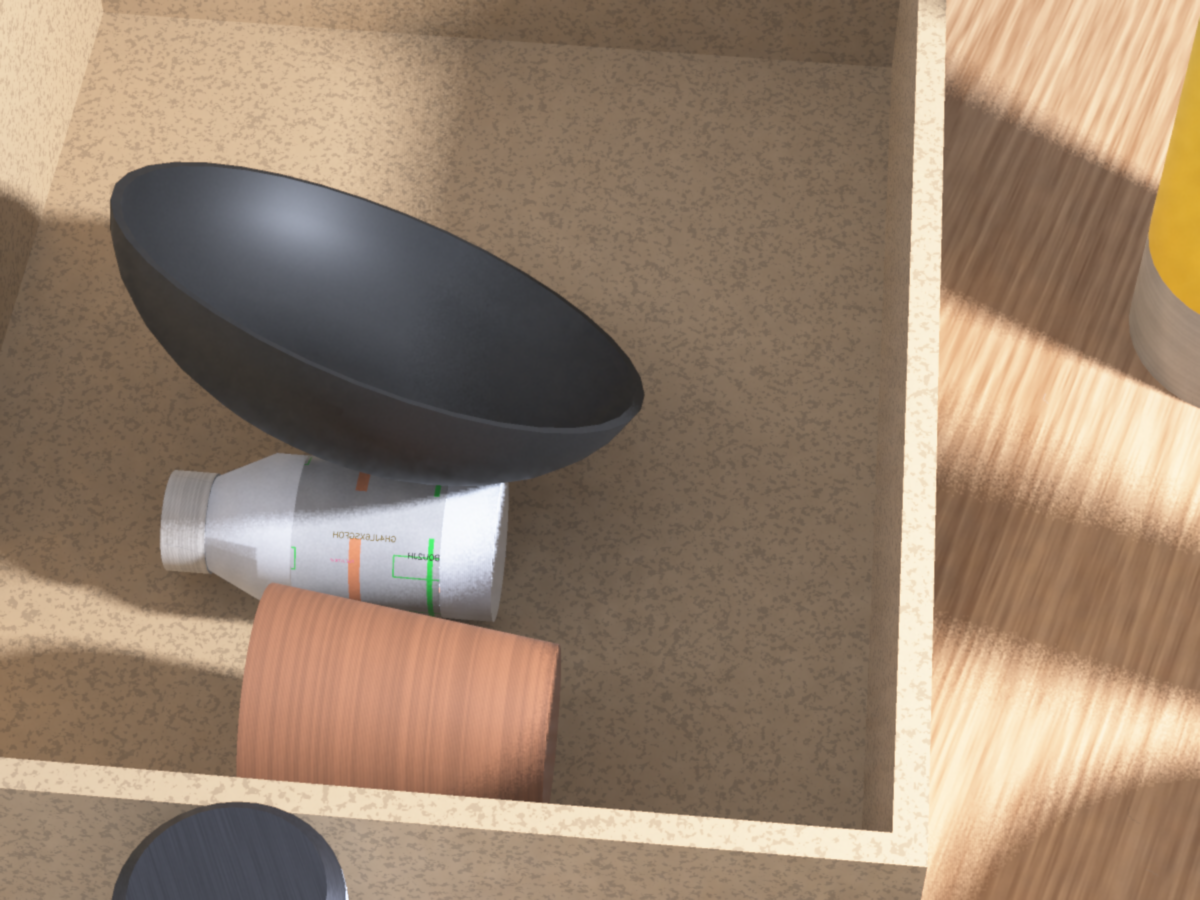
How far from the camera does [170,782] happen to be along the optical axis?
64.9 centimetres

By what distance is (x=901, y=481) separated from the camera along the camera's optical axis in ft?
2.351

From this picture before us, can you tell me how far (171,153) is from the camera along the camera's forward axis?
0.943 m

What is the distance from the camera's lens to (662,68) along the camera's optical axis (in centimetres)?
97.1

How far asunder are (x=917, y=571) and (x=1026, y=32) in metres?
0.357

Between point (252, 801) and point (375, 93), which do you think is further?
point (375, 93)

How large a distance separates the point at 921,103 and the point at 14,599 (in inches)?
12.11

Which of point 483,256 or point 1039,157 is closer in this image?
point 483,256

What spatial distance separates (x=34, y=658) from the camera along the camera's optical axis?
0.812 metres

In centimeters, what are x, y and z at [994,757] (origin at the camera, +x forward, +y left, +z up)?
(79.6, -11.5, -8.9)

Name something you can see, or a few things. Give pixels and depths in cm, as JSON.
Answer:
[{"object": "bowl", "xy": [365, 327], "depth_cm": 85.9}]

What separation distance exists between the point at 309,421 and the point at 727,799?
0.164 meters

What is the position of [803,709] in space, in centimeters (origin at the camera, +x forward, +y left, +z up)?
(80.3, -6.0, -7.6)

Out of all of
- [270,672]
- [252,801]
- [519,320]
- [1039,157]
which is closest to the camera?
[252,801]

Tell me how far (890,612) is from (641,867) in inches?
4.43

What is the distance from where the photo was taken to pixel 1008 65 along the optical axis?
977 mm

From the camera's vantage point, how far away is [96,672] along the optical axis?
2.654 ft

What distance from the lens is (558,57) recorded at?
974 mm
